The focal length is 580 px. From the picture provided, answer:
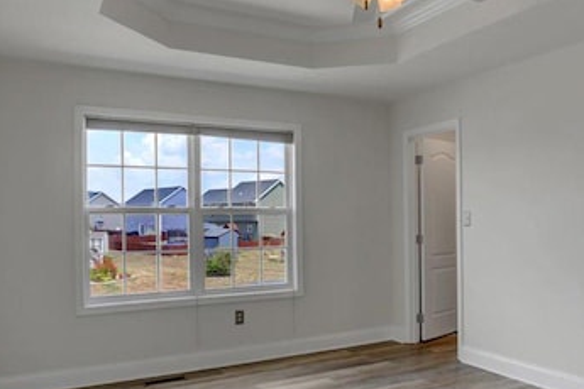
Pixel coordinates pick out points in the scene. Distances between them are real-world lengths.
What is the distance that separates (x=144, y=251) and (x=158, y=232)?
0.59 ft

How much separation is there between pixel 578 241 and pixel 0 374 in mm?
4054

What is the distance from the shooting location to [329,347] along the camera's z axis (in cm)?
527

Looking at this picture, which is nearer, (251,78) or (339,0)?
(339,0)

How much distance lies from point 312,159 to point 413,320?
5.92ft

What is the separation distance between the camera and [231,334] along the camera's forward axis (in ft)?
16.3

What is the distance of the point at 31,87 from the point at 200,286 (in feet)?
6.26

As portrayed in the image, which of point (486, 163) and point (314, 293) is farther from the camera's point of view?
point (314, 293)

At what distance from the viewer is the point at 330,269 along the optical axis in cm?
535

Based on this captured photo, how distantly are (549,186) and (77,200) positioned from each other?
3.44 meters

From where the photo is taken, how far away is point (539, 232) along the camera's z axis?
12.8 feet

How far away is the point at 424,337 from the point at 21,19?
4.06m

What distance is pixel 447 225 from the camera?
18.2 feet

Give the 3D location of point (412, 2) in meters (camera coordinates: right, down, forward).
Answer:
(0.82, -1.29, 3.87)

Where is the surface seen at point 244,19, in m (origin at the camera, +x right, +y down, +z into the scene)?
(-0.31, -1.24, 4.28)

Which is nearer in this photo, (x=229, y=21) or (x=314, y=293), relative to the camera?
(x=229, y=21)

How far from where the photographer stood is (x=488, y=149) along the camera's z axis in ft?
14.4

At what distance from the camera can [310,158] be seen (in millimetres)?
5310

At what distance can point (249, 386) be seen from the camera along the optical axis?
423 centimetres

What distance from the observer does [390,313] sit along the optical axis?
18.4 feet

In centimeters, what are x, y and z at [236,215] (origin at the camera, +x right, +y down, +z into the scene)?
(-46, 19, 511)
